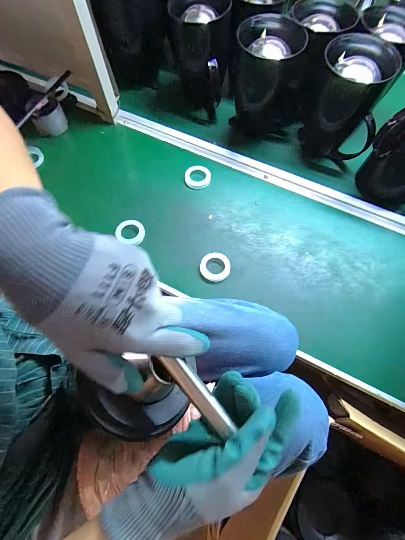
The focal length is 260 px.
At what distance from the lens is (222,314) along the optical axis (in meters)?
0.362

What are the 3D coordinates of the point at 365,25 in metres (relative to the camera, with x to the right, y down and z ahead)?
(0.319, -0.476, 0.542)

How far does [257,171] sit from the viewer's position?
24.41 inches

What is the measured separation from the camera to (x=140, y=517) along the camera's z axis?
191 mm

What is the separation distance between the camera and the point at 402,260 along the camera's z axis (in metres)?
0.527

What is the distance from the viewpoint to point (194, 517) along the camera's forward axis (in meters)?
0.186

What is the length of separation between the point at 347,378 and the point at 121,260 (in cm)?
43.8

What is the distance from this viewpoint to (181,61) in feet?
2.250

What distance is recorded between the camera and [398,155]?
52.8 centimetres

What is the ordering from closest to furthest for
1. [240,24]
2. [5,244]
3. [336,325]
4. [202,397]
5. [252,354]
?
[5,244] → [202,397] → [252,354] → [336,325] → [240,24]

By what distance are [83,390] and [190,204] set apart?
42.8 cm

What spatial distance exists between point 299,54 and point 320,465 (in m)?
0.768

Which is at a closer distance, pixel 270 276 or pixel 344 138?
pixel 270 276

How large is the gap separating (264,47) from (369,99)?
0.226m

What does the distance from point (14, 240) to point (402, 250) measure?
64.7cm

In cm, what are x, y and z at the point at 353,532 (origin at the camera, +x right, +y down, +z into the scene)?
(25.3, 44.0, 41.1)

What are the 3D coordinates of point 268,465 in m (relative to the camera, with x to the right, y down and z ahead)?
(0.058, 0.172, 0.220)

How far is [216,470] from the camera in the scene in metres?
0.193

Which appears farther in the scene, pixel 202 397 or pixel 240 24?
pixel 240 24

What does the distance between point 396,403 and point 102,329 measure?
49.3 cm

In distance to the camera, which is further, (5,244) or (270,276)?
(270,276)

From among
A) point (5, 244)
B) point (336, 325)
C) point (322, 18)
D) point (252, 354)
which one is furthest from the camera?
point (322, 18)

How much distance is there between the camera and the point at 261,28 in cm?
56.3
